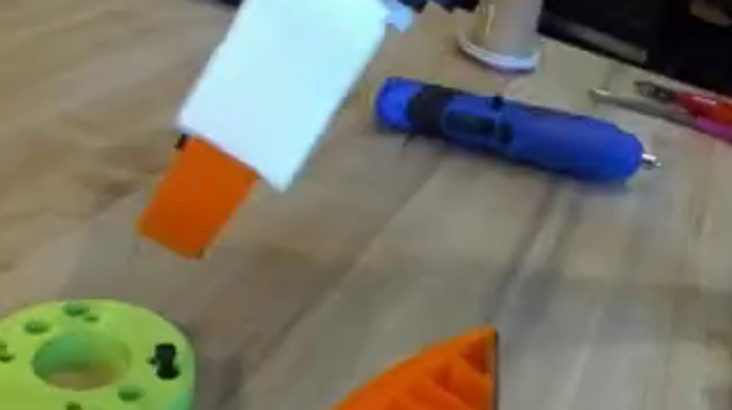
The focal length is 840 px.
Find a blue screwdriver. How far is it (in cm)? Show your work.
Position in the image: (507, 130)
Edges: (508, 160), (522, 102)
Apparent span = √((522 - 508)² + (160 - 102)²) = 60 px
Real span ≈ 4.5 cm
Distance = focal length · real span / apparent span = 840 · 4.5 / 60 = 63.0 cm
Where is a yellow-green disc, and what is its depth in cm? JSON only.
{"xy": [79, 376], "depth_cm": 36.9}
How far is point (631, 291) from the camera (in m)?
0.542
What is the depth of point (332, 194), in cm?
55.3
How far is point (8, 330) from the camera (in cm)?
36.1
